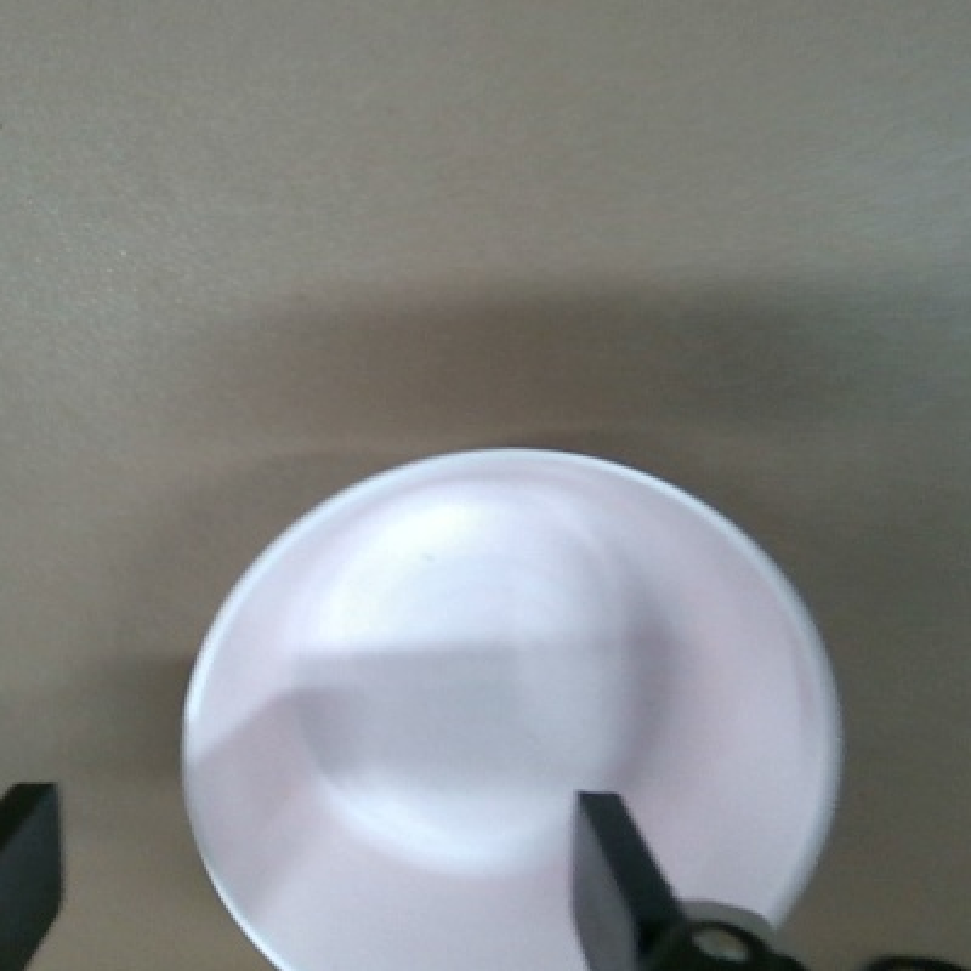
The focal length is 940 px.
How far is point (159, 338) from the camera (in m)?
0.20
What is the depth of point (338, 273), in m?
0.20
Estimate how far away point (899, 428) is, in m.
0.20
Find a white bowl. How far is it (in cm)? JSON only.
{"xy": [496, 632], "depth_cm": 20.6}
